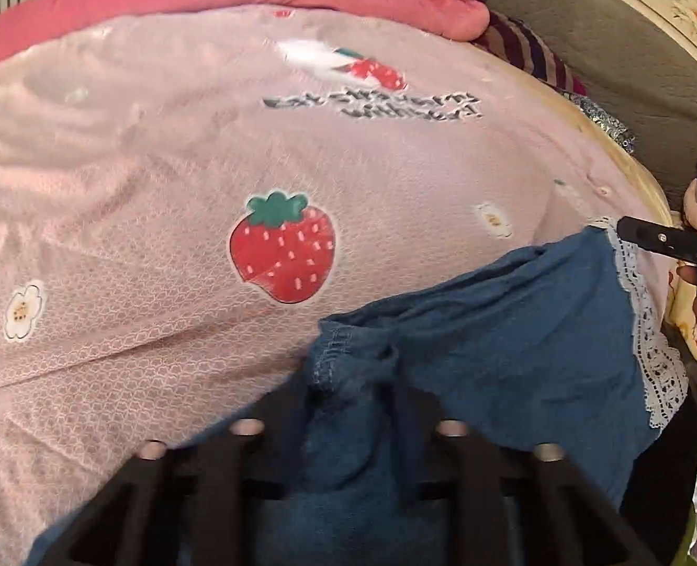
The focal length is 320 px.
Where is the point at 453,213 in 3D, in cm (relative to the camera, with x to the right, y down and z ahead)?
(7.2, -4.8, 21.0)

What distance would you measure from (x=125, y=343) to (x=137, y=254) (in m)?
0.048

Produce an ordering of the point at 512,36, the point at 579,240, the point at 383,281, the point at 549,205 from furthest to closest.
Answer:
the point at 512,36, the point at 549,205, the point at 579,240, the point at 383,281

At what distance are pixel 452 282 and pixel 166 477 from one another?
0.485 feet

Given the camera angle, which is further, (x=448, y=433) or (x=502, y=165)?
(x=502, y=165)

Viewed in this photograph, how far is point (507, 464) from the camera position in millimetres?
62

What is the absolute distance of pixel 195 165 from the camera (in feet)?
0.575

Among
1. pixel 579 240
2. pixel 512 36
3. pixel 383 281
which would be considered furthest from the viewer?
pixel 512 36

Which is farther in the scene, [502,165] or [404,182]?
[502,165]

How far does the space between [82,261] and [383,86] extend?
0.313m

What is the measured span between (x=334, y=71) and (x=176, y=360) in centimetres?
31.3

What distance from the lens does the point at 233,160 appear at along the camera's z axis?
186 mm

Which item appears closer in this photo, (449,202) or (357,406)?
(357,406)

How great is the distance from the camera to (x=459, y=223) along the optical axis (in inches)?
8.11

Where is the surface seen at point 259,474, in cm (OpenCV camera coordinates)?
(-2.0, 4.3, 6.1)

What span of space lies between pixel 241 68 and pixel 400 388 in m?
0.316

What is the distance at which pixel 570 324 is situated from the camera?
158 mm

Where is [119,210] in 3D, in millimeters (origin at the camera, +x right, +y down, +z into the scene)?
(-129, -42, 145)

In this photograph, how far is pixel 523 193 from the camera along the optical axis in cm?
24.8

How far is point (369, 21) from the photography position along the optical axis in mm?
453

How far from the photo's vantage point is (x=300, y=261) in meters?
0.160

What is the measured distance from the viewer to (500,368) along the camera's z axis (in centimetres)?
13.7

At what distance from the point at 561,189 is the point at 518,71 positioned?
71.0 cm
